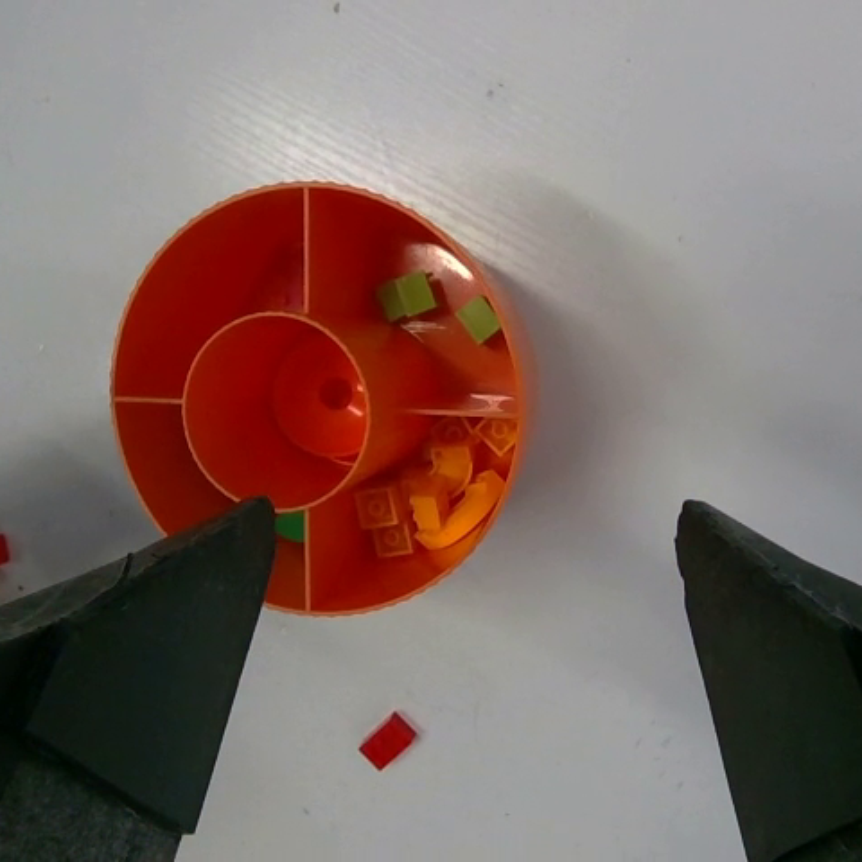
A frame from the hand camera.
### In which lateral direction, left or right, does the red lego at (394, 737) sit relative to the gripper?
It's left for the red lego at (394, 737).

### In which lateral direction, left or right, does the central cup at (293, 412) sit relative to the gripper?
It's left for the central cup at (293, 412).

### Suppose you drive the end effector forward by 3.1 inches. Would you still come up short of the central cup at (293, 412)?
yes

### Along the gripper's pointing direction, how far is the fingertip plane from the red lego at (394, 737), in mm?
Still 23 millimeters.

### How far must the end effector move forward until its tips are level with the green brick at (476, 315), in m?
0.131 meters or so.

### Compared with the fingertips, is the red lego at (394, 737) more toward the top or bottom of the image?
The red lego at (394, 737) is closer to the bottom edge than the fingertips.

